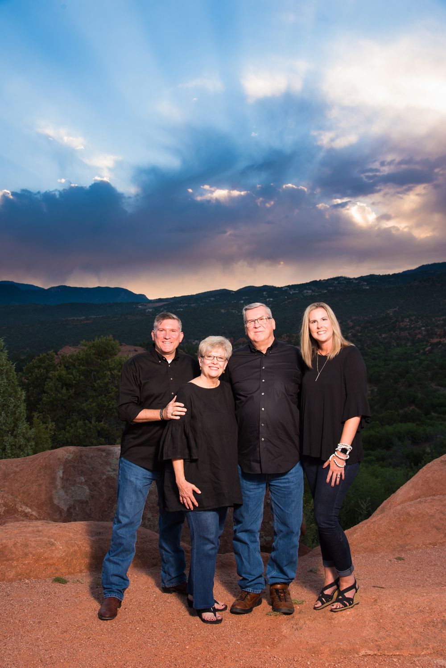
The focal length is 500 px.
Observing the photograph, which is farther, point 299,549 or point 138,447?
point 299,549

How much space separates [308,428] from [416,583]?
266 cm

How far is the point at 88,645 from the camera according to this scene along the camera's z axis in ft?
12.7

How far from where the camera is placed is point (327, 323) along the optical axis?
411cm

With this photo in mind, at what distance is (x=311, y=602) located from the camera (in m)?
4.48

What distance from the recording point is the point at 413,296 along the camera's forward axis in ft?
209

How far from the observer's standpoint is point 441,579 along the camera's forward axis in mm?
5574

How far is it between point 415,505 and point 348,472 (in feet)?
14.7

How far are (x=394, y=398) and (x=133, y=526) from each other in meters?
29.2

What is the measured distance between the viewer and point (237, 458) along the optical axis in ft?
13.9

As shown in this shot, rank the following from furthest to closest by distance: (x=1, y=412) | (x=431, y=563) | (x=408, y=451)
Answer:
1. (x=408, y=451)
2. (x=1, y=412)
3. (x=431, y=563)

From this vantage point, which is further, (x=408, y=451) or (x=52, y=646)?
(x=408, y=451)

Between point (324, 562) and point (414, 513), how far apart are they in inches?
150

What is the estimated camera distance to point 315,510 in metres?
4.08

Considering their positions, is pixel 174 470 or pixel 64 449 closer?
pixel 174 470

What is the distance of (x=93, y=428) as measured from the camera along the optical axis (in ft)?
79.2

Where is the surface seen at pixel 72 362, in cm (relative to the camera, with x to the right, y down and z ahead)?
(-796, 149, 2658)

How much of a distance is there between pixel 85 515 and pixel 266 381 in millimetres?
5648

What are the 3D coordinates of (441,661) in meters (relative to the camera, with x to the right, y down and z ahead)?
(1.56, 2.34, 3.59)

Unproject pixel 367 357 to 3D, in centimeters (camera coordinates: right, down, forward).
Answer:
(1225, 198, 4269)

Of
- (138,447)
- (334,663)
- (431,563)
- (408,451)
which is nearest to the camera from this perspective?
(334,663)

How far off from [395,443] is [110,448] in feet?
57.9

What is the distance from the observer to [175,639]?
394 centimetres
